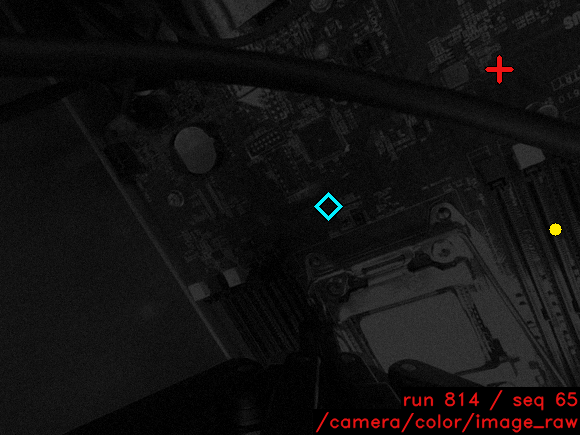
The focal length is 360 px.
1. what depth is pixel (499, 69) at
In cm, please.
I'd estimate 11.5 cm.
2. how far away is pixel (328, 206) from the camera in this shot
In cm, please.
About 14.8 cm from the camera.
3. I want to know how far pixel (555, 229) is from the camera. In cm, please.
Its depth is about 12.3 cm.
